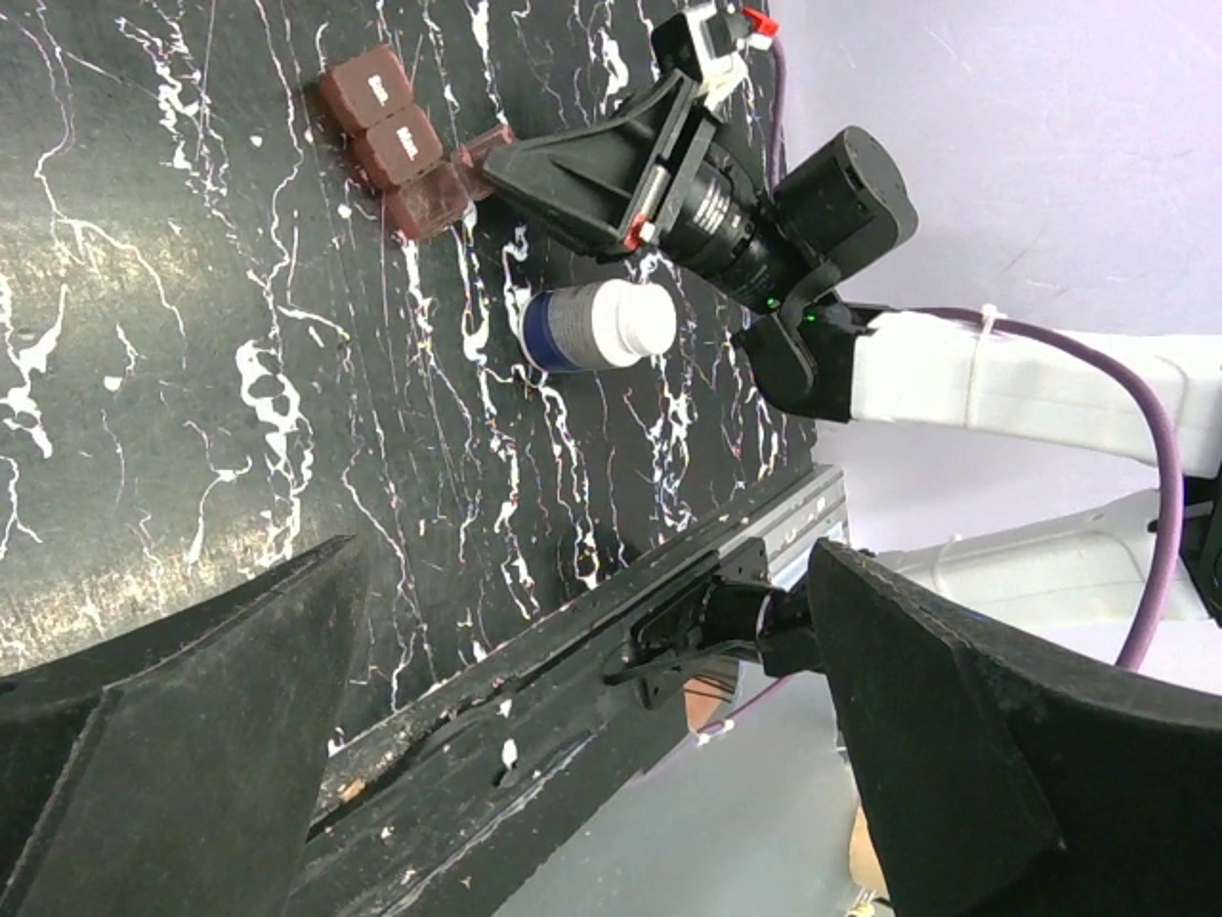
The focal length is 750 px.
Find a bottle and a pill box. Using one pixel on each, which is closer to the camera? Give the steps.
Bottle: pixel (596, 325), depth: about 41.4 cm
Pill box: pixel (392, 144), depth: about 36.0 cm
Compare the depths: 36.0 < 41.4
Closer to the camera: pill box
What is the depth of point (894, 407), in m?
0.430
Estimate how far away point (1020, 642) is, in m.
0.094
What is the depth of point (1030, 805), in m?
0.075
